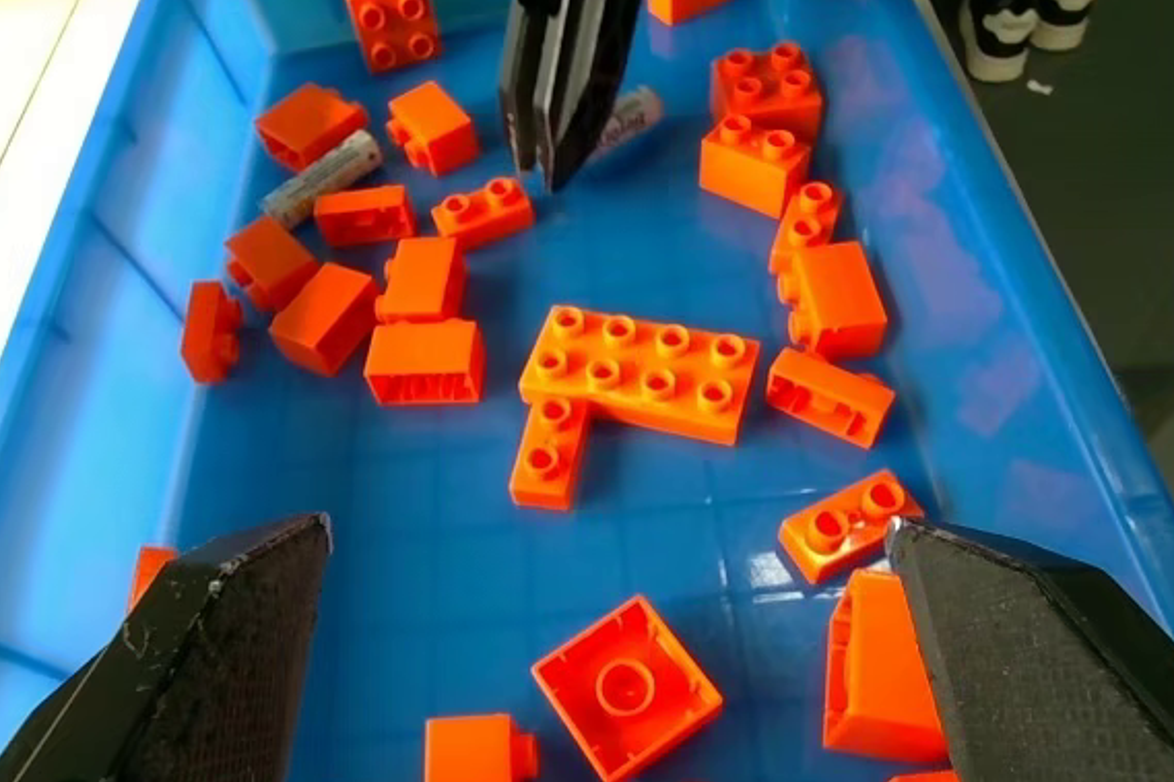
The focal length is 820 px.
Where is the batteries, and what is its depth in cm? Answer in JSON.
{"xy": [316, 184], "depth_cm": 26.3}
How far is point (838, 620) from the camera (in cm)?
17.4
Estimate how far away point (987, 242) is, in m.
0.17
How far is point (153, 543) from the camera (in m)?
0.21
